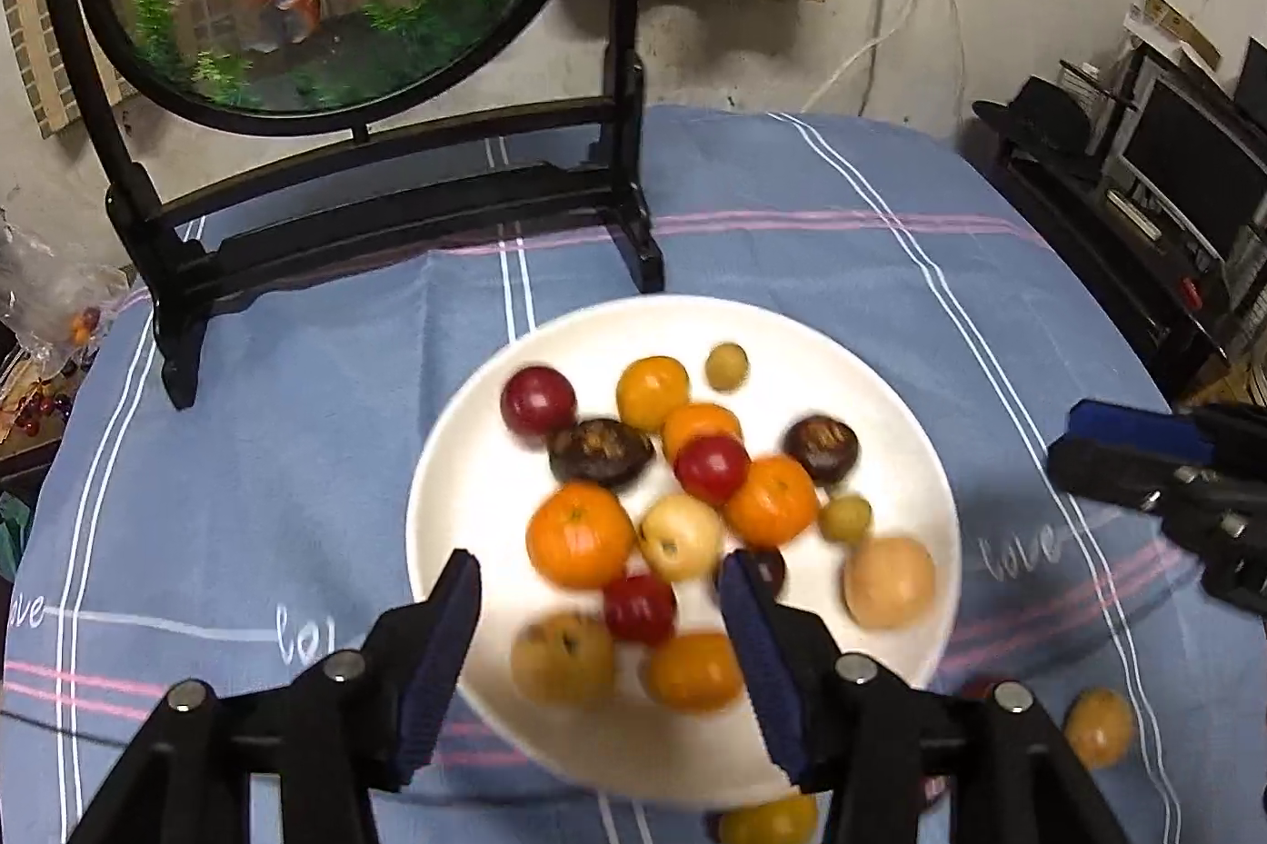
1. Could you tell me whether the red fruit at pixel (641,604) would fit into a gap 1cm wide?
No
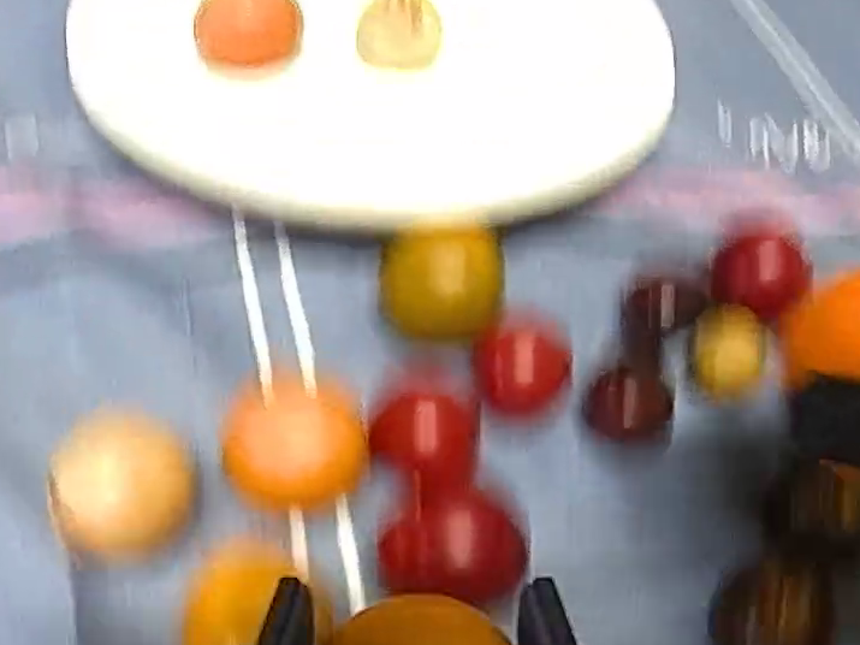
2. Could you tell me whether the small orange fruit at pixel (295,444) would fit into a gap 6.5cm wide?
Yes
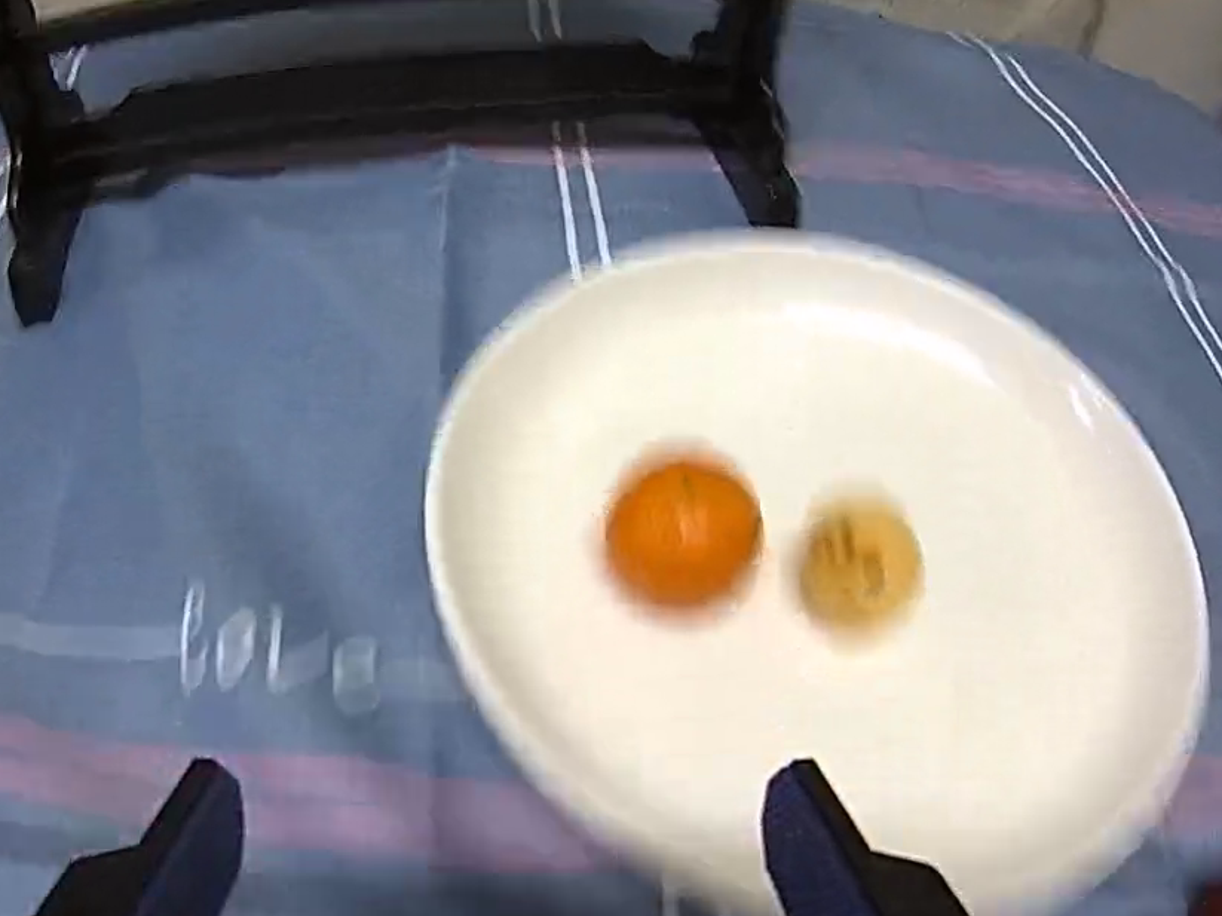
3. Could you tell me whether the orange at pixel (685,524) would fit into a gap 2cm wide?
No
